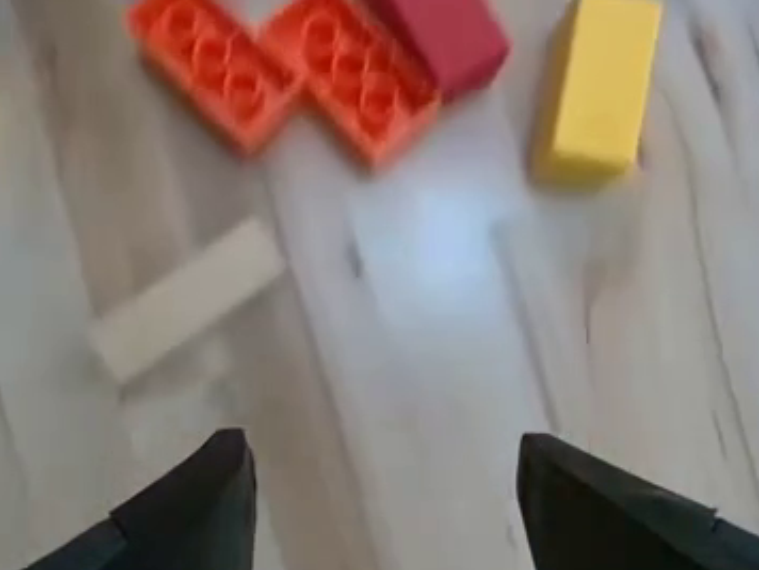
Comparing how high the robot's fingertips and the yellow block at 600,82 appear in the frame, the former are lower.
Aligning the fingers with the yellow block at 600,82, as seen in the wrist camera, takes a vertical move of 0.06 m up.
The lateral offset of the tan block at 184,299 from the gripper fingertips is 0.06 m left.
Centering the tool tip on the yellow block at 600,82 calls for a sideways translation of 0.08 m right.
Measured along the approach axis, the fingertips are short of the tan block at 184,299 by 0.15 m.
